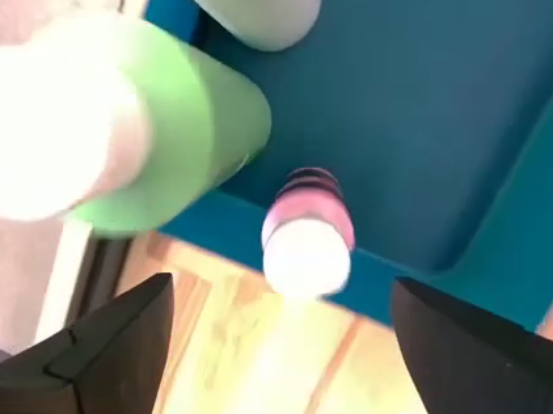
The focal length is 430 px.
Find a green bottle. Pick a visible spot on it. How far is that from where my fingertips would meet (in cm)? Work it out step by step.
Where the fingertips would meet: at (284, 293), depth ≈ 11.0 cm
Green bottle: at (102, 122), depth ≈ 6.8 cm
Ahead = object depth − fingertip depth = 6.8 − 11.0 = -4.2 cm
Right of the fingertips ≈ -3.3 cm
Down from the fingertips ≈ -3.4 cm
Straight-line distance = √(ahead² + right² + down²) = √((-4.2)² + (-3.3)² + (-3.4)²) = 6.3 cm
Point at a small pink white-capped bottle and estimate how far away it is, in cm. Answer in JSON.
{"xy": [307, 229], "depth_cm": 12.9}
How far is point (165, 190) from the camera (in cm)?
9.4
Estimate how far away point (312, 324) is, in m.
0.245
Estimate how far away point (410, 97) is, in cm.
20.8
